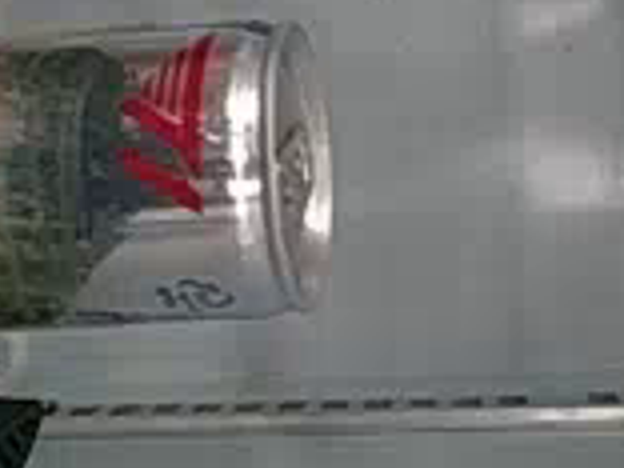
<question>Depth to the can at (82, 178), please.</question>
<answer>approximately 137 mm</answer>
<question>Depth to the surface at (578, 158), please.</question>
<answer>approximately 289 mm</answer>
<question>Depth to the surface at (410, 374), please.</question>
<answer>approximately 309 mm</answer>
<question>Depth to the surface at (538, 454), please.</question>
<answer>approximately 253 mm</answer>
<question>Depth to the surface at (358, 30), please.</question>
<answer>approximately 298 mm</answer>
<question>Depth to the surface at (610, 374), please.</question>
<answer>approximately 295 mm</answer>
